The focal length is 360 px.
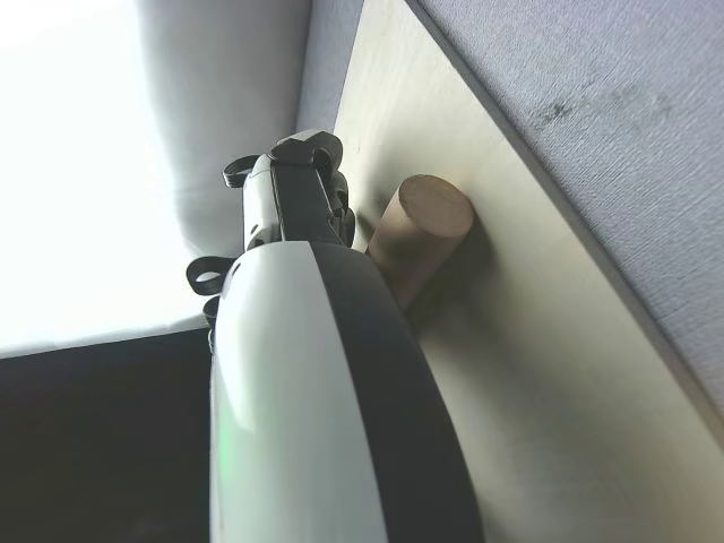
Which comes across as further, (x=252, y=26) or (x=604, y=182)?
(x=252, y=26)

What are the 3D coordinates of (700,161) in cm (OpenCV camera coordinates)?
(6.4, -2.8, 6.7)

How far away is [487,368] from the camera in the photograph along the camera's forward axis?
12.7 cm

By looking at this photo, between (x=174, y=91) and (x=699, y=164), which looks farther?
(x=174, y=91)

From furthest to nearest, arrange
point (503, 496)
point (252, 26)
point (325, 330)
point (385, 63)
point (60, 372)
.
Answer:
1. point (60, 372)
2. point (252, 26)
3. point (385, 63)
4. point (503, 496)
5. point (325, 330)

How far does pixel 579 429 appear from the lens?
97 millimetres

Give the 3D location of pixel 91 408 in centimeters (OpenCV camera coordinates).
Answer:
(-39.0, 14.8, 47.2)

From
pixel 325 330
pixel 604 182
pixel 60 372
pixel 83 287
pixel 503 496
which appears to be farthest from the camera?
pixel 60 372

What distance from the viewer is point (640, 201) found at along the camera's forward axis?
78 millimetres

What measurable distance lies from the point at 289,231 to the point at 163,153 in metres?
0.272

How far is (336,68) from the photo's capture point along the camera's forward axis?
0.682ft

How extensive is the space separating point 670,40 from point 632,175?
2.7 cm

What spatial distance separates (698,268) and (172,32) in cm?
30.0

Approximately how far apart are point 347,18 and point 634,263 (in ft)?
0.632

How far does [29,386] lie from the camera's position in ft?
1.456

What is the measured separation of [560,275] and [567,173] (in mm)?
27

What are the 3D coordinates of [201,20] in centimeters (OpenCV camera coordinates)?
(-11.2, -18.0, 22.0)

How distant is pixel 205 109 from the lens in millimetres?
267

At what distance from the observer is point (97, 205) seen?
311mm

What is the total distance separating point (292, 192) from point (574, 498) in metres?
0.121

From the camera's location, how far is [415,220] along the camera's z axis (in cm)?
10.4

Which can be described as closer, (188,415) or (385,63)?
(385,63)

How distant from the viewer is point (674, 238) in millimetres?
74
